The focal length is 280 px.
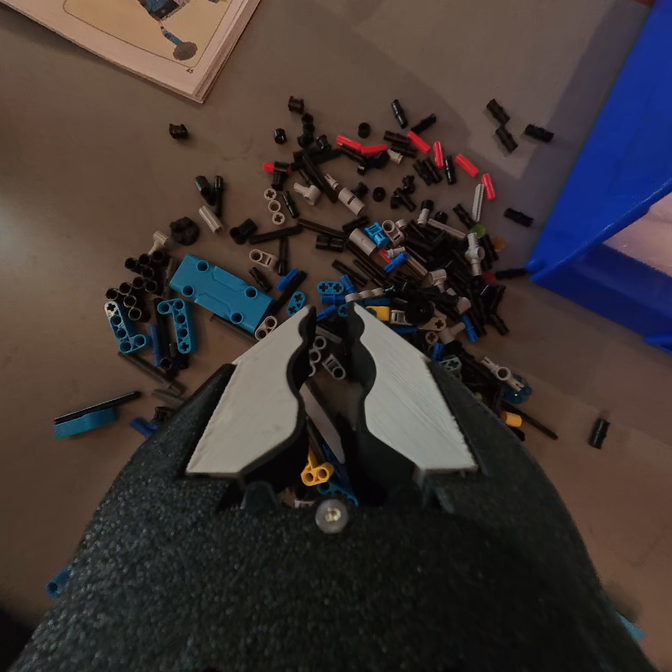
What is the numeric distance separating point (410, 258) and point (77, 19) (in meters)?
0.255

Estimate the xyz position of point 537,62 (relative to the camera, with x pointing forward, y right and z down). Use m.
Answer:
(0.179, 0.128, -0.174)

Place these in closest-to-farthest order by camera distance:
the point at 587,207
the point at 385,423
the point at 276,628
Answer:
1. the point at 276,628
2. the point at 385,423
3. the point at 587,207

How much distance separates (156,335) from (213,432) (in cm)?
11.6

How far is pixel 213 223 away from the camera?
0.537 ft

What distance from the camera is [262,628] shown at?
1.55 inches

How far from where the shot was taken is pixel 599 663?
3.7cm

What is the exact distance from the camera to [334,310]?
0.529ft

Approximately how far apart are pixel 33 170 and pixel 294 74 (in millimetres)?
172

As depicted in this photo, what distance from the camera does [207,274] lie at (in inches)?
6.31

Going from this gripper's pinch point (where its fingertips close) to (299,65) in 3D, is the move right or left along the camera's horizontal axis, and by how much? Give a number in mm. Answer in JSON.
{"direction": "left", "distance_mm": 23}

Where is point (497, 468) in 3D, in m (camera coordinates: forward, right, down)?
(0.063, 0.036, 0.030)

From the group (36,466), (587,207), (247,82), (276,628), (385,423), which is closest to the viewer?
(276,628)

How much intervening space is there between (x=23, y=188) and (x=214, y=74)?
0.136 meters

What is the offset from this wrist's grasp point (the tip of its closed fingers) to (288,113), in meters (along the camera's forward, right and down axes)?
(0.025, -0.029, -0.124)

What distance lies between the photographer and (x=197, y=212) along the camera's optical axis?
172mm

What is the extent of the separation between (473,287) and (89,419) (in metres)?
0.219

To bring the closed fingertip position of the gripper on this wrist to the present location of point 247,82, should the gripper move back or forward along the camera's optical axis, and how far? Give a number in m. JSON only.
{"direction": "forward", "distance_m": 0.027}

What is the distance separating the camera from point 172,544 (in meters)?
0.048

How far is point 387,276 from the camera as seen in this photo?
0.165 metres

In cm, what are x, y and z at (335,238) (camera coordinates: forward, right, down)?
(16.3, -0.1, -5.6)

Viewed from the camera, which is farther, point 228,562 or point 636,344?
point 636,344

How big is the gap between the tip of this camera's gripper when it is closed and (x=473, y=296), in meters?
0.080

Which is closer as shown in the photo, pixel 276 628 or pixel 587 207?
pixel 276 628

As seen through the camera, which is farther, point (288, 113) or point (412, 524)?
point (288, 113)

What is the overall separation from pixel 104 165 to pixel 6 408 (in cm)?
15.4

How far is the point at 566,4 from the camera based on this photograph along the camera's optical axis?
0.183 metres
